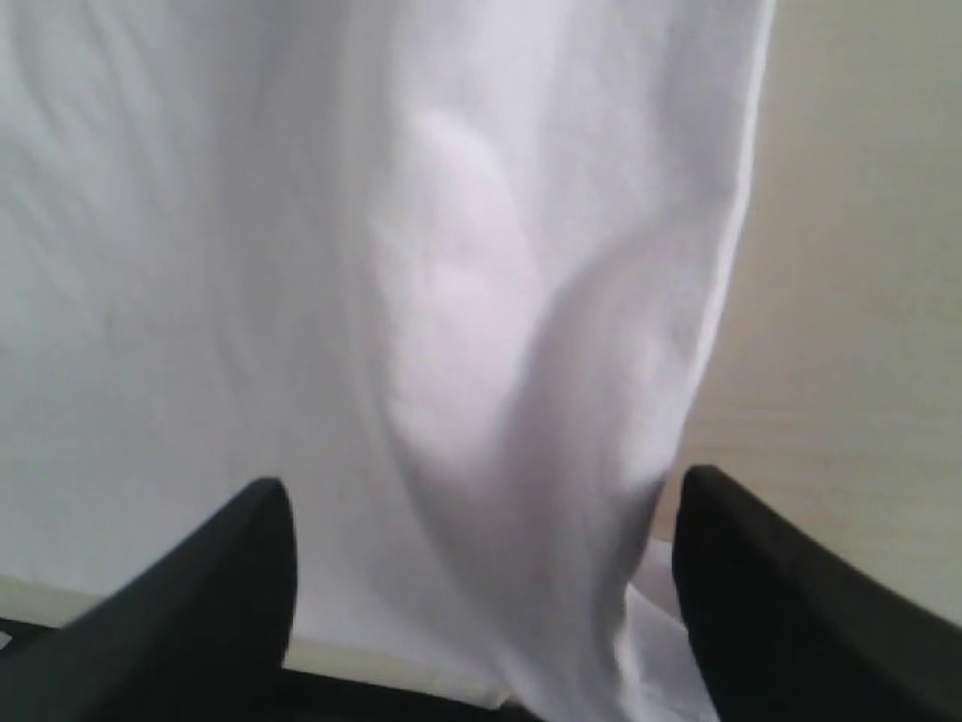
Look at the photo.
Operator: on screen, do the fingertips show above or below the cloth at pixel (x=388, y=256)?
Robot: below
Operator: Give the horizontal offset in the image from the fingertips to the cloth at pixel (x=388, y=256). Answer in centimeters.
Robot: 1.5cm to the left
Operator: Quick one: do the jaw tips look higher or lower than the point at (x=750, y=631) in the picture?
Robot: higher
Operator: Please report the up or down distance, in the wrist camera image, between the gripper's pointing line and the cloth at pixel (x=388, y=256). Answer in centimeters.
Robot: 4.6cm up
